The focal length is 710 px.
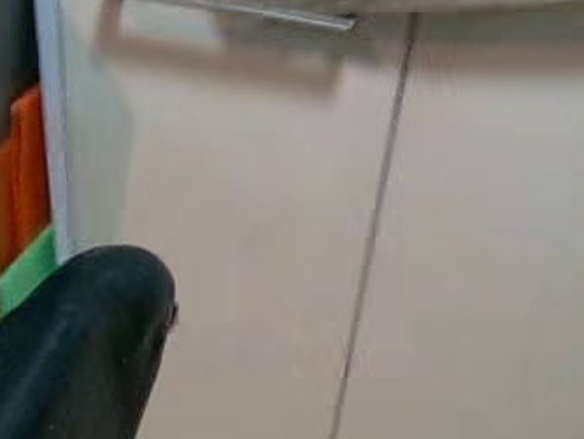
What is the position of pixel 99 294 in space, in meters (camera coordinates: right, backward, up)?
(-0.022, -0.082, -0.008)

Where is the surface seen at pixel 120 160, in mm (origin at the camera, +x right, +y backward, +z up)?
(-150, -636, 52)

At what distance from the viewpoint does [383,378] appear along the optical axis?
2.337 feet

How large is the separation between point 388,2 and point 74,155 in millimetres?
311

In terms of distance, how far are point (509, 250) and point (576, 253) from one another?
57 mm

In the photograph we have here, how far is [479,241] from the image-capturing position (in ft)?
2.009

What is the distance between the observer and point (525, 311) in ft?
2.095

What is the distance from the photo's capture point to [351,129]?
583mm

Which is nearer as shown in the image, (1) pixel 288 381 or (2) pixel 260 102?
(2) pixel 260 102

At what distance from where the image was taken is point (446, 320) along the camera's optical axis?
0.662 m

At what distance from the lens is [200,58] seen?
575 mm

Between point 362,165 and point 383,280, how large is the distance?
0.118m

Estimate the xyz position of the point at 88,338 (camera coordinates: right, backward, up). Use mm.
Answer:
(-21, -75, -12)

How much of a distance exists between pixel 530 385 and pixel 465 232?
188mm

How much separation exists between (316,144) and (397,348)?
0.227m

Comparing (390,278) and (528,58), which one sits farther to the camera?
(390,278)

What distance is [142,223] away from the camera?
2.182 feet

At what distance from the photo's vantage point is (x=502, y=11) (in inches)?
20.13

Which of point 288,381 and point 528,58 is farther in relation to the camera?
point 288,381

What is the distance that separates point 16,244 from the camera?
64.8cm

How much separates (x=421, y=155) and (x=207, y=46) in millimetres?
194
